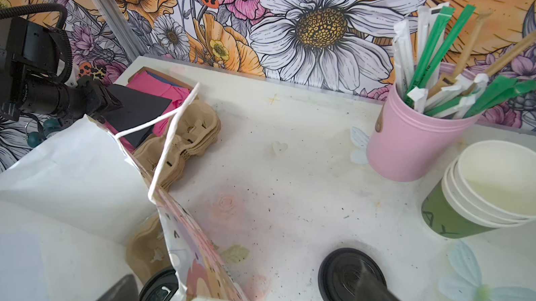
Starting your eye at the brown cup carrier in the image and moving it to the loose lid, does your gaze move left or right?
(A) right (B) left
(A)
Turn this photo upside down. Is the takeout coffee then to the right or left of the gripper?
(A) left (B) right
(B)
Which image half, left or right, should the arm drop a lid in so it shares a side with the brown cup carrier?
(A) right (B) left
(B)
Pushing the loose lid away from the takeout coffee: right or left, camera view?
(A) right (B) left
(A)
